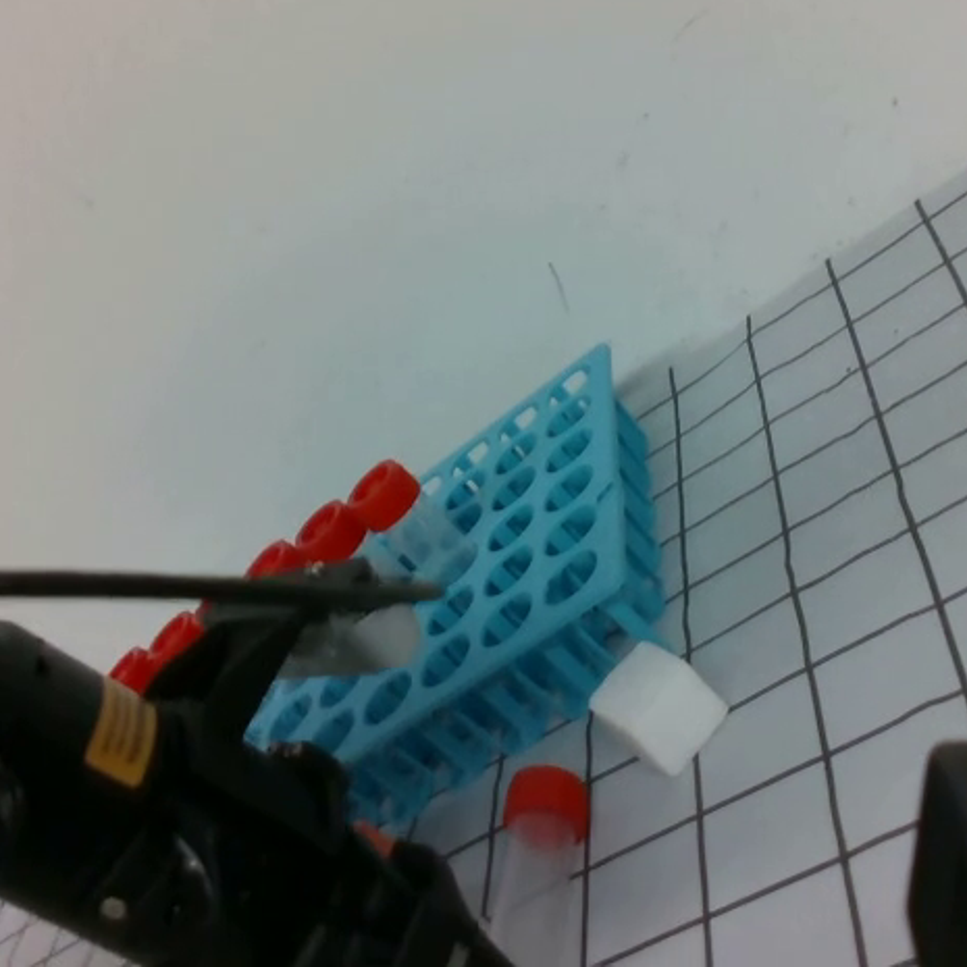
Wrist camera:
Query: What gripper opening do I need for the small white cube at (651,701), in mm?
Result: Around 37 millimetres
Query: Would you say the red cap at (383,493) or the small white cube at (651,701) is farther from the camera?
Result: The red cap
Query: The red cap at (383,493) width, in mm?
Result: Around 25 millimetres
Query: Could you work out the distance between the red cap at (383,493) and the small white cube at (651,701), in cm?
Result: Around 14.0 centimetres
